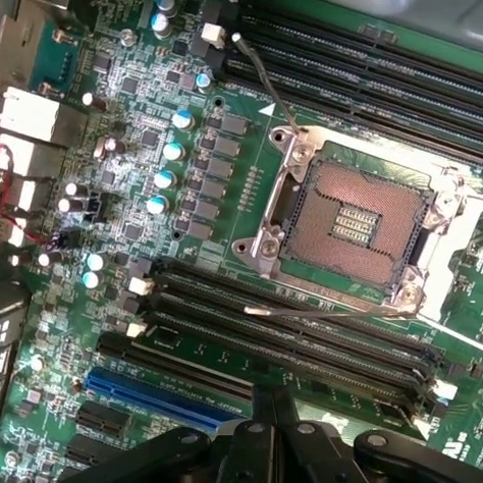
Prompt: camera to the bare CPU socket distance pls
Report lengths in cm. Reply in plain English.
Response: From the viewpoint of this photo, the bare CPU socket is 19.2 cm away.

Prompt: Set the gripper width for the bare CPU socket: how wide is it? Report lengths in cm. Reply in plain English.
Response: From the image, the width of the bare CPU socket is estimated at 8.8 cm.

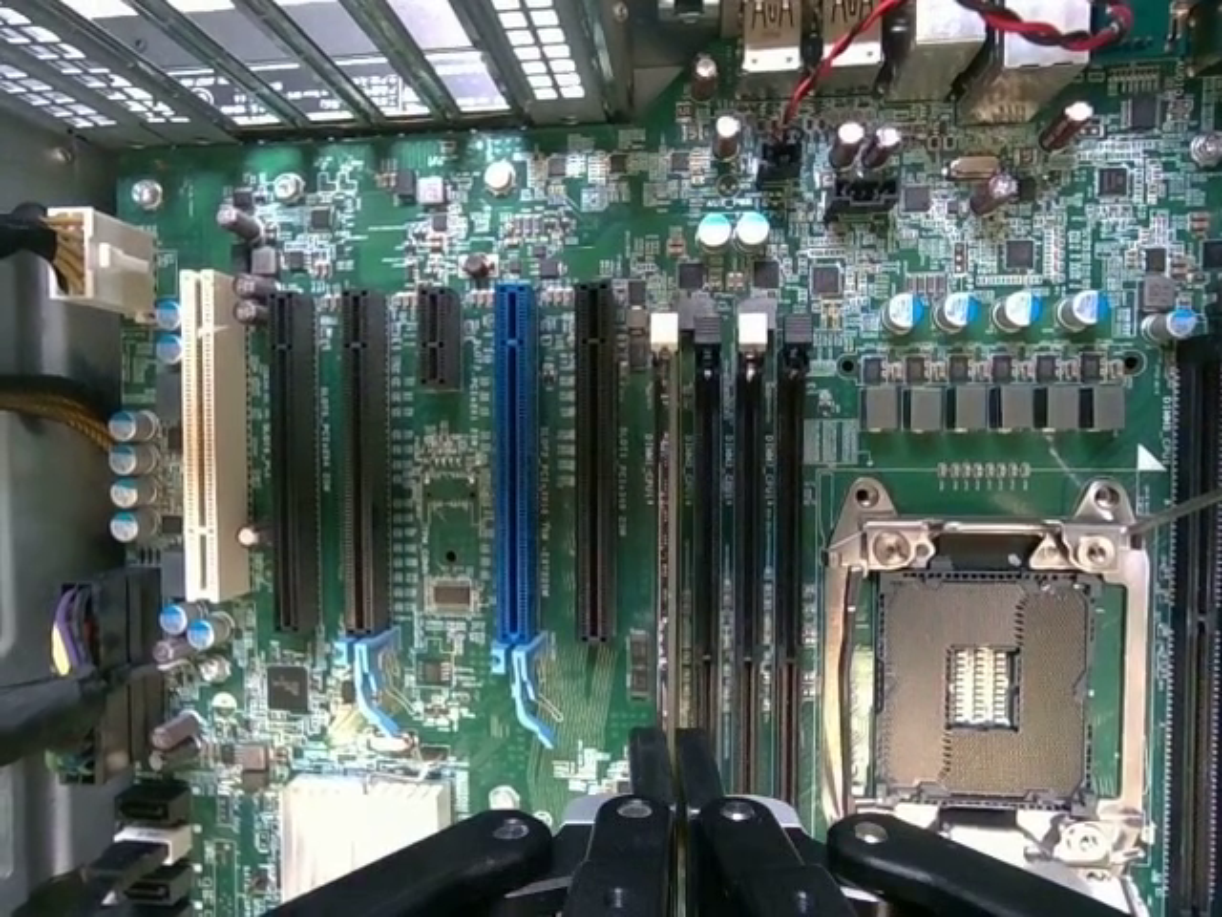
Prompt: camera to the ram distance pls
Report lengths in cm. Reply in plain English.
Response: From the viewpoint of this photo, the ram is 19.0 cm away.

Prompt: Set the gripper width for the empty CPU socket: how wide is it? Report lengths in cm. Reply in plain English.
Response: From the image, the width of the empty CPU socket is estimated at 4.7 cm.

